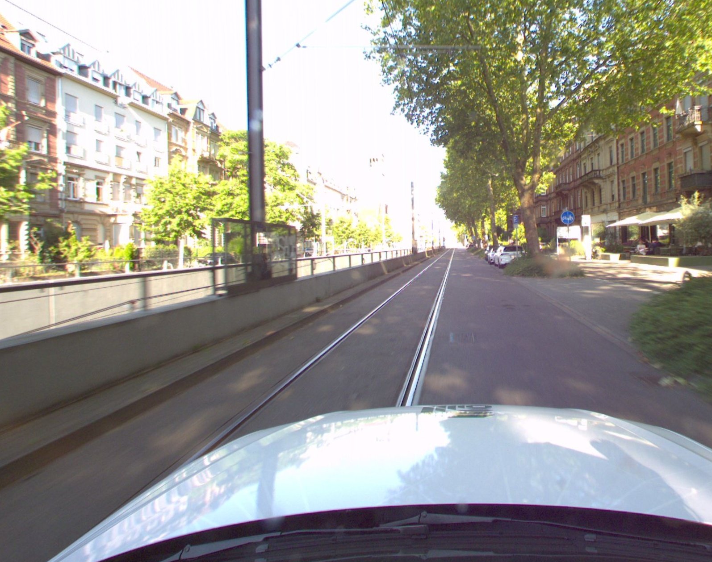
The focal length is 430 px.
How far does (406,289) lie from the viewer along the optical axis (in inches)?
584

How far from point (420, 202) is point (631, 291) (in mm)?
27936

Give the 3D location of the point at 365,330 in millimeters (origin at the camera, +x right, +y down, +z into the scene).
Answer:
(251, 855, 7973)

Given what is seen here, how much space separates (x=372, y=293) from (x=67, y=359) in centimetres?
989

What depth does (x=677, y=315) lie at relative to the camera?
16.4 feet

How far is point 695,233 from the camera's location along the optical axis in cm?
1762

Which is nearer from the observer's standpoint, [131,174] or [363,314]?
[363,314]

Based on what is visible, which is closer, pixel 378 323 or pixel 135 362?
pixel 135 362

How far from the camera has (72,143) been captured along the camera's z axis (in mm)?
39591

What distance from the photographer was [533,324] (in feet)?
25.1

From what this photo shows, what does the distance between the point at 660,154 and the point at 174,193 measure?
3697cm

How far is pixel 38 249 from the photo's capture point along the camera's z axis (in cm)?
3543

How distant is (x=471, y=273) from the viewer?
70.6 ft

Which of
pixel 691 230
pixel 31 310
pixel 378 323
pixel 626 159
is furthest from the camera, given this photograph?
pixel 626 159

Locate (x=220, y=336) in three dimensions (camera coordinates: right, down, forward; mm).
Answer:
(-1899, 790, 7163)

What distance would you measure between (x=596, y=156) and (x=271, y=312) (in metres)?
45.9

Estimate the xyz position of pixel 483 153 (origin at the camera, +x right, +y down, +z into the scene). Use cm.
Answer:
(718, -703, 2289)

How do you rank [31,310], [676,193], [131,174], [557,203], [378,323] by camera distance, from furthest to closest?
1. [557,203]
2. [131,174]
3. [676,193]
4. [31,310]
5. [378,323]

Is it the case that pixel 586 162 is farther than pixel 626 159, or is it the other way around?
pixel 586 162

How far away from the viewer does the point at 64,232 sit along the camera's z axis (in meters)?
37.3

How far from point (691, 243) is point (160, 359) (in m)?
22.4

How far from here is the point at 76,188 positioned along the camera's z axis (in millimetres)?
40260

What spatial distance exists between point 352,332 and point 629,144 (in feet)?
127
